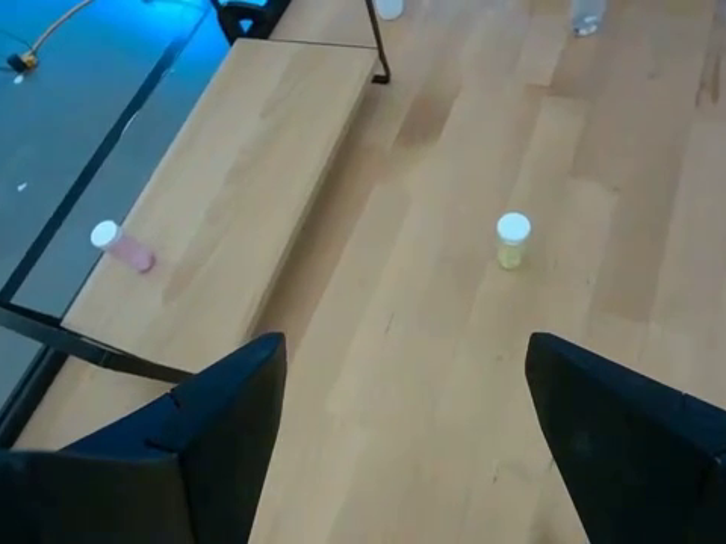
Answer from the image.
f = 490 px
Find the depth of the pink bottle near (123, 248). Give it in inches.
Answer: 17.9 in
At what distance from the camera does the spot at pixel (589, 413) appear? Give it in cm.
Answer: 8.1 cm
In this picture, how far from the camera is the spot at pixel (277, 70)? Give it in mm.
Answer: 579 mm
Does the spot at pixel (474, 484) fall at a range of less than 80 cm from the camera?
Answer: yes
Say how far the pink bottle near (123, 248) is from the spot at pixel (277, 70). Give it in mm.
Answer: 279 mm
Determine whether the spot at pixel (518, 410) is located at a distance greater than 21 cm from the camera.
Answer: yes
